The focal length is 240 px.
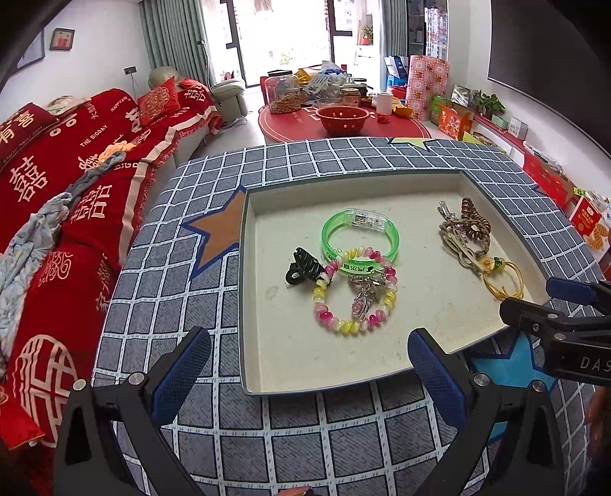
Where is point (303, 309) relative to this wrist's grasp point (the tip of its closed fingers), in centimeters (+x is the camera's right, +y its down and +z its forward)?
(-0.4, 0.5, 6.0)

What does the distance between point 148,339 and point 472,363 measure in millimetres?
292

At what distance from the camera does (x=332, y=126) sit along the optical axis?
66.8cm

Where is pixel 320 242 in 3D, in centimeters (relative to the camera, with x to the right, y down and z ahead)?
(1.2, -1.8, 23.4)

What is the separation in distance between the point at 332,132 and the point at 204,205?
567 millimetres

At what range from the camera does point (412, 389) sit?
14.2 centimetres

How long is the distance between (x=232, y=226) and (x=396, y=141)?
35.2 centimetres

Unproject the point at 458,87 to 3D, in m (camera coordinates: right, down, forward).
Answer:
(1.627, -1.888, 1.638)

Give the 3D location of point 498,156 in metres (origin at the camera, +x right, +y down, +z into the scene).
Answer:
(0.444, -0.245, 0.375)

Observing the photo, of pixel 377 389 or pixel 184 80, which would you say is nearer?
pixel 377 389

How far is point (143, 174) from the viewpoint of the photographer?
81.6 cm

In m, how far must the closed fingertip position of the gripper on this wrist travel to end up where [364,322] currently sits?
0.058

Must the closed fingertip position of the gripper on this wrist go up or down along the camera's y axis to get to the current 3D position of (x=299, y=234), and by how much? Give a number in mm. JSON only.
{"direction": "up", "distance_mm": 62}

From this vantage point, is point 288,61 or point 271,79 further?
point 288,61

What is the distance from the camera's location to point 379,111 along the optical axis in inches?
34.51

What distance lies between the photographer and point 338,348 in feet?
0.549

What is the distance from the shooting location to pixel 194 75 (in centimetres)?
203.7

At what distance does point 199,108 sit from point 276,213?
190.8 centimetres

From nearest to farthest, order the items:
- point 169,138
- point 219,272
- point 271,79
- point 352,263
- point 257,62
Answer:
point 352,263, point 219,272, point 271,79, point 169,138, point 257,62

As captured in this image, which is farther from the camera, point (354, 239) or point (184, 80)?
point (184, 80)

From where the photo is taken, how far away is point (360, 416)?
0.442 feet

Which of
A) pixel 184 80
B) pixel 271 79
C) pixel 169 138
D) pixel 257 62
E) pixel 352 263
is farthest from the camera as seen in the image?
pixel 257 62

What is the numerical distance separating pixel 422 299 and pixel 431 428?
0.108 meters

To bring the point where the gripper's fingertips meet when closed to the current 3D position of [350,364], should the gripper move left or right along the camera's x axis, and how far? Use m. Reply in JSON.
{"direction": "right", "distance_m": 0.031}

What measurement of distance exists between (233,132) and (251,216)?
222.3 cm

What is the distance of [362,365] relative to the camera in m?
0.157

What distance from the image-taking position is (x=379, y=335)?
170 millimetres
